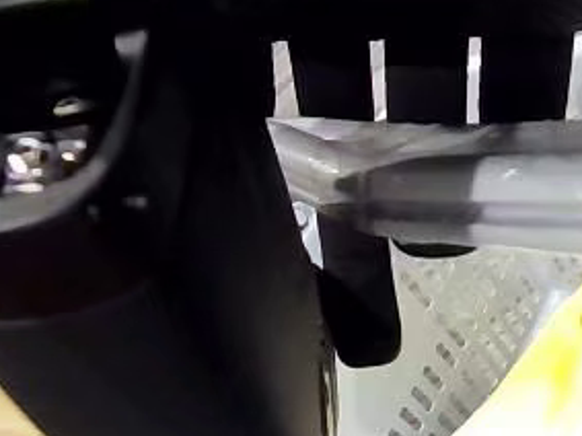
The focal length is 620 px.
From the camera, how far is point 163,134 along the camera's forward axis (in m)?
0.057

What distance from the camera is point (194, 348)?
0.066 m

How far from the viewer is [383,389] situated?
291mm

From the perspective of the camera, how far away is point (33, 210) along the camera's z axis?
5.5 cm

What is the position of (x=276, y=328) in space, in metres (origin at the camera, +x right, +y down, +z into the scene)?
(-0.001, 0.013, 0.077)

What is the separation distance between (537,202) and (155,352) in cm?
4.2

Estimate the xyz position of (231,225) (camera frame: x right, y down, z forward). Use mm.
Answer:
(-6, 1, 66)

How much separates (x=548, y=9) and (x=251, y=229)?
4.2 cm

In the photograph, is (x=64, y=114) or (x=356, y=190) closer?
(x=64, y=114)

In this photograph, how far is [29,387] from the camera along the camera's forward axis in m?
0.068

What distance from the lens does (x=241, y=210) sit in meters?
0.068

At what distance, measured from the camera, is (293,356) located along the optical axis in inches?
3.22

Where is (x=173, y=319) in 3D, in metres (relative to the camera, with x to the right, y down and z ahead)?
(-0.011, 0.010, 0.063)

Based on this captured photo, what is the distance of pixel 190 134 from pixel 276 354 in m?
0.031

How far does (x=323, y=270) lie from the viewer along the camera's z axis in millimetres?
115

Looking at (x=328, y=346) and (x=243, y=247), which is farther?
(x=328, y=346)

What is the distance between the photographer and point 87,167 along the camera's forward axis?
2.21 inches

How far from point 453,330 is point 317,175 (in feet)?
0.774

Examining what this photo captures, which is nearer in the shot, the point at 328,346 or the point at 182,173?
the point at 182,173

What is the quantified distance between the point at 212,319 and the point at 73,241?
17mm

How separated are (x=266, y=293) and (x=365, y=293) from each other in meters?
0.045
